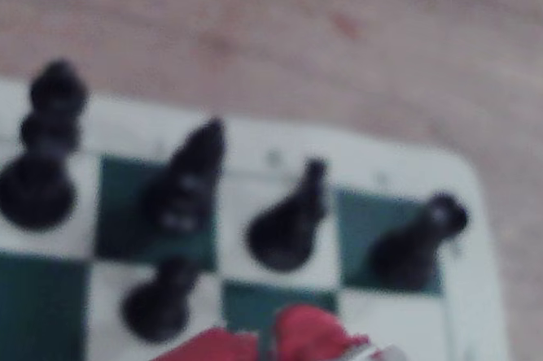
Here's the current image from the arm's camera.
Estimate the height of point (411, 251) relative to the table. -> approximately 0.018 metres
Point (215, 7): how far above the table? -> approximately 0.000 metres
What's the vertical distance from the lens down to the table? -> approximately 0.253 metres
